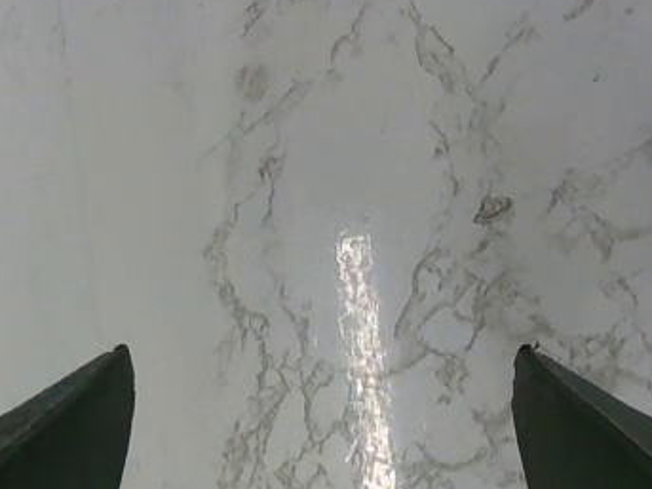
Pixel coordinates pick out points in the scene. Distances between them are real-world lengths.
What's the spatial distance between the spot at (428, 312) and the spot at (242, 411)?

0.081 m.

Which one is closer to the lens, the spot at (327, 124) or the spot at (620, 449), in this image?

The spot at (620, 449).

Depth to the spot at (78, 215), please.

0.297 m.

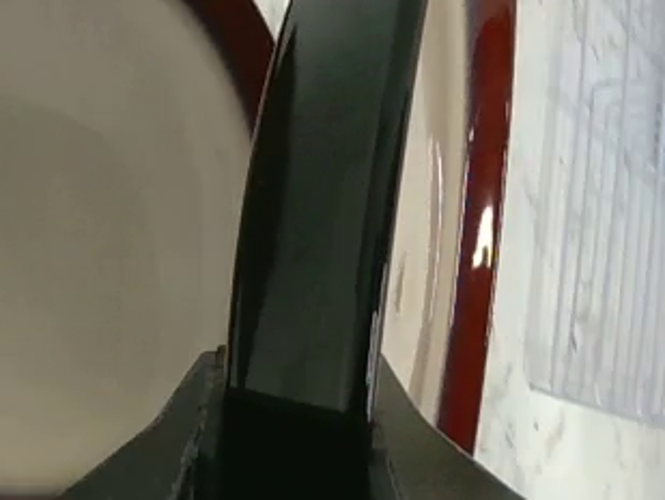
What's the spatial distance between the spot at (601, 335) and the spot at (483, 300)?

0.406 m.

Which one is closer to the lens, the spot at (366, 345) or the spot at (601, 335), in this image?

The spot at (366, 345).

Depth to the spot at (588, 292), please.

0.633 m.

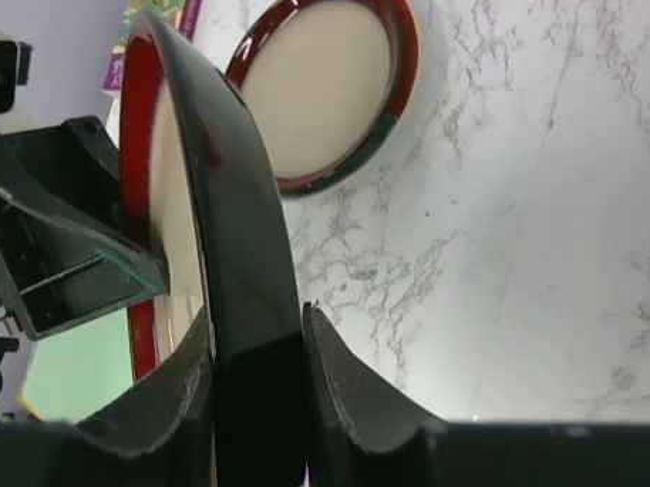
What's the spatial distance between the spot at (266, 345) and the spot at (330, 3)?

0.463 m.

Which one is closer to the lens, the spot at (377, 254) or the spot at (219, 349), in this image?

The spot at (219, 349).

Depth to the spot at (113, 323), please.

0.642 m.

